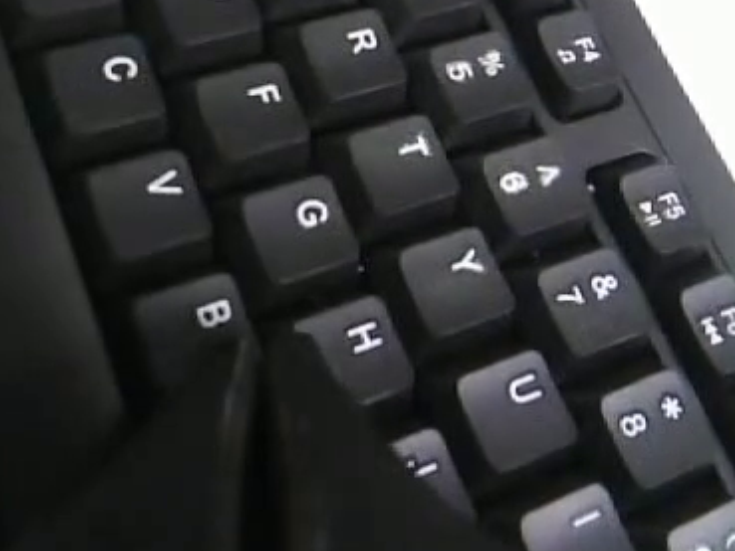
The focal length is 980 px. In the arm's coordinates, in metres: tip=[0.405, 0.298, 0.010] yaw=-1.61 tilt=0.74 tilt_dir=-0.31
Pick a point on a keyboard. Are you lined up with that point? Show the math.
Keyboard: pixel (120, 58)
Spot straight below the gripper: (245, 461)
Error right in the picture: about -0.018 m
Error up in the picture: about 0.055 m
Picture right, in the arm's axes = (cos(yaw), sin(yaw)) = (cos(-1.61), sin(-1.61)) = (-0.039, -0.999)
Picture up, in the arm's axes = (-sin(yaw), cos(yaw)) = (0.999, -0.039)
Move = error right * picture right + error up * picture up = -0.018 * (-0.039, -0.999) + 0.055 * (0.999, -0.039) = (0.056, 0.016) m
Goal = tip + move = (0.405, 0.298) + (0.056, 0.016) = (0.461, 0.314) m
Length of the move = sqrt(0.056^2 + 0.016^2) = 0.058 m
Lined up (within 0.02 m)? 0.058 >= 0.02, so no
